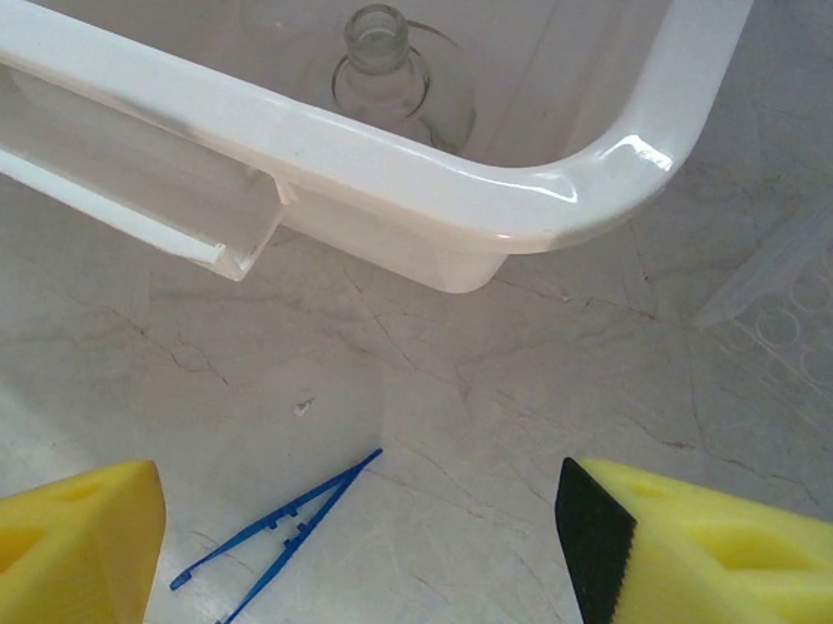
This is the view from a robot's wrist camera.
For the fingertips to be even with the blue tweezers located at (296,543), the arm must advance 10.3 cm.
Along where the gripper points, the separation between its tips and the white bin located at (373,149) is 3.5 cm.
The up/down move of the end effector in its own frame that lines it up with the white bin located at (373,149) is 4.6 cm up.
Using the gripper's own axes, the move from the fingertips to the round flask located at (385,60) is 1.0 cm to the right, 4.8 cm up and 15.1 cm forward.
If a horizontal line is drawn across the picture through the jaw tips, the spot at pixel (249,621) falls below it.
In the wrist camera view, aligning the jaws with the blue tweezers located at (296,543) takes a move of 2.5 cm to the left and 14.2 cm down.
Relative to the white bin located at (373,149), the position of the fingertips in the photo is lower.
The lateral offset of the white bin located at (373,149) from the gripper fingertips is 0.2 cm to the right.
